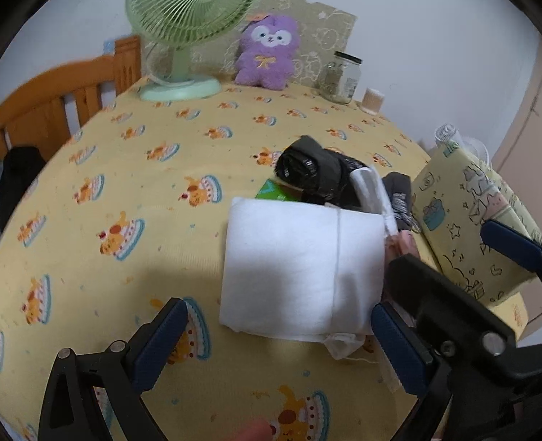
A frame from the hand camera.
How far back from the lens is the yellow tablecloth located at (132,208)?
15.2 cm
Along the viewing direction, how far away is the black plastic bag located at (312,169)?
13.7 cm
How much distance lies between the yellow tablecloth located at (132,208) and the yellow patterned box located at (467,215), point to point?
28.7 cm
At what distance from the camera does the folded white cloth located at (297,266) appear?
10.1 cm
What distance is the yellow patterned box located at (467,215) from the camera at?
14.1 cm
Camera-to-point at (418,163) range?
34.7 cm
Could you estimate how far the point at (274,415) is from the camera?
7.9 cm
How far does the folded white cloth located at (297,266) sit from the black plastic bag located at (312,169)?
6.6 cm
